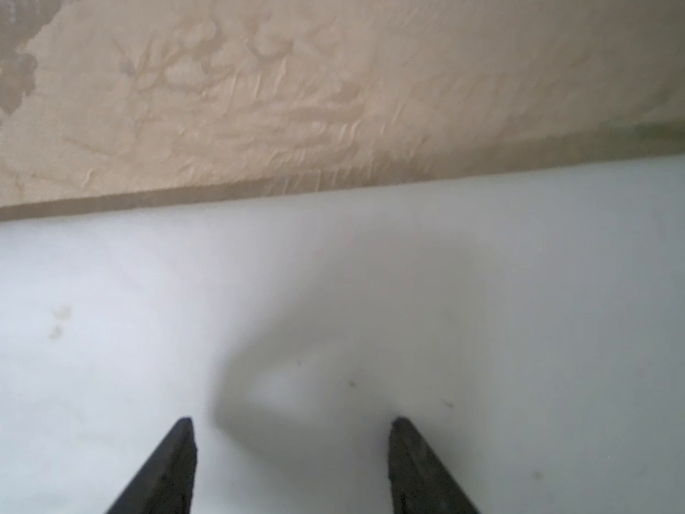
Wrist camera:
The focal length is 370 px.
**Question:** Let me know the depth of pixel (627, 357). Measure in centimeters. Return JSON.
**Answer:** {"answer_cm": 9.7}

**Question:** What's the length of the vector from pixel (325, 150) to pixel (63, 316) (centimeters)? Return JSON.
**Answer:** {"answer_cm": 9.2}

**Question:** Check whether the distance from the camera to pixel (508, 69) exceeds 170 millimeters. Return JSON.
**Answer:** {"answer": false}

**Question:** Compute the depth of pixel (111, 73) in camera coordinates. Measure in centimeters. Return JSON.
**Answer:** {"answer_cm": 10.5}

